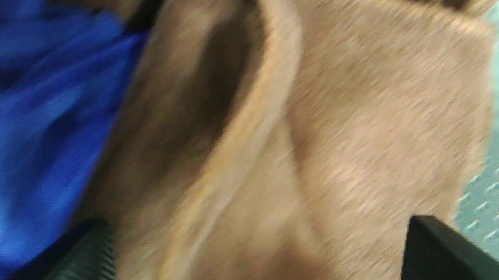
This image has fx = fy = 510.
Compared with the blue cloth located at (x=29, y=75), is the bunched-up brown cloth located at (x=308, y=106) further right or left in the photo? Right.
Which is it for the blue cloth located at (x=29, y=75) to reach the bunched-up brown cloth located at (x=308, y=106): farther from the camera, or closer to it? Farther.
